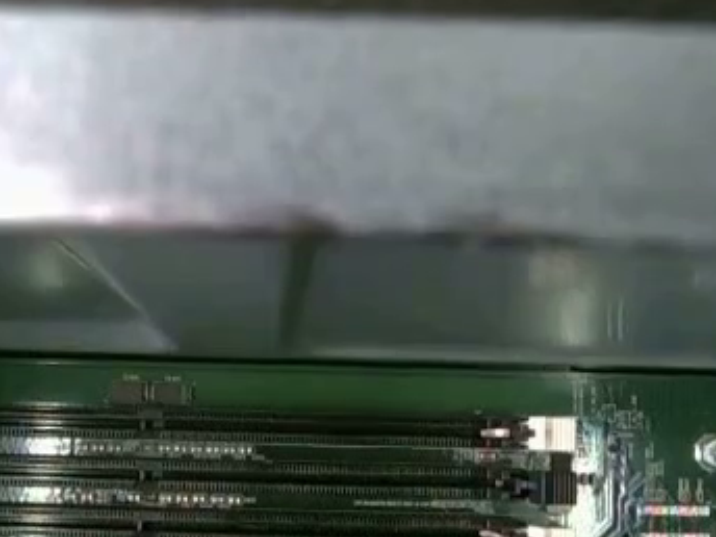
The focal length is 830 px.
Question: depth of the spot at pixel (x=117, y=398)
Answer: 16.5 centimeters.

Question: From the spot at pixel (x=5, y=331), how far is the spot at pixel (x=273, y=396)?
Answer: 5.5 centimeters.

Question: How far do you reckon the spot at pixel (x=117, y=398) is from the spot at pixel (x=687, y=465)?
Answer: 12.1 centimeters.

